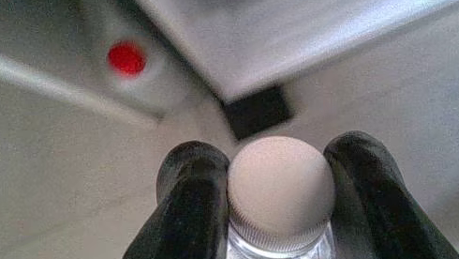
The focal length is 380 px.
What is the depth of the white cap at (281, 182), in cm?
8.9
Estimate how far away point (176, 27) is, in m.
0.376
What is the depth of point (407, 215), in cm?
6.7
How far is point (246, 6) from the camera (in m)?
0.630
